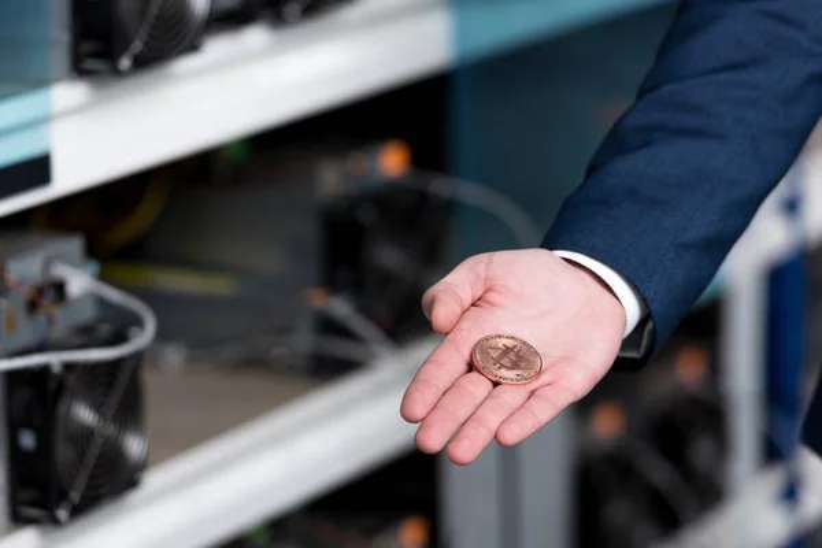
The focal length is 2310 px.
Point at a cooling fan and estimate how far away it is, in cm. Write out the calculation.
Pixel: (74, 432)
Opposite edges: (40, 521), (114, 329)
Apparent size = sqrt((114 - 40)**2 + (521 - 329)**2) = 206 px
Actual size ~ 13.0 cm
Depth = focal length * actual size / apparent size = 2310 * 13.0 / 206 = 145.8 cm
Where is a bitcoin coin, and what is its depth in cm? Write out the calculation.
Pixel: (506, 359)
Opposite edges: (471, 352), (541, 369)
Apparent size = sqrt((541 - 471)**2 + (369 - 352)**2) = 72 px
Actual size ~ 4.1 cm
Depth = focal length * actual size / apparent size = 2310 * 4.1 / 72 = 131.5 cm
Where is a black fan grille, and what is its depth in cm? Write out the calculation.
Pixel: (99, 430)
Opposite edges: (88, 504), (108, 365)
Apparent size = sqrt((108 - 88)**2 + (504 - 365)**2) = 140 px
Actual size ~ 9.0 cm
Depth = focal length * actual size / apparent size = 2310 * 9.0 / 140 = 148.5 cm
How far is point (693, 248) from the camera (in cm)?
143.1
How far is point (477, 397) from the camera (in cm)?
128.3
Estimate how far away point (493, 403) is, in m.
1.274
